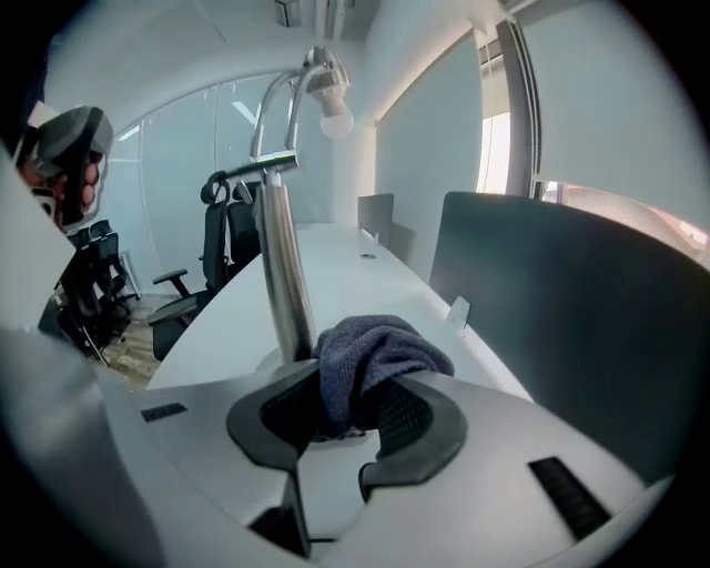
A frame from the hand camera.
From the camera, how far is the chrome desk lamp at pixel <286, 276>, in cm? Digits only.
12.1
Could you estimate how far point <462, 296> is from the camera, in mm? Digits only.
313
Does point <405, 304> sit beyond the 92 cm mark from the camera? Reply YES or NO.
NO
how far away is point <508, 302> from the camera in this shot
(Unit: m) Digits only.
0.203
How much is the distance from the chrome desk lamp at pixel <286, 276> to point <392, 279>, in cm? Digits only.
43.8
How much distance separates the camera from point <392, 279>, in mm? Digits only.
524
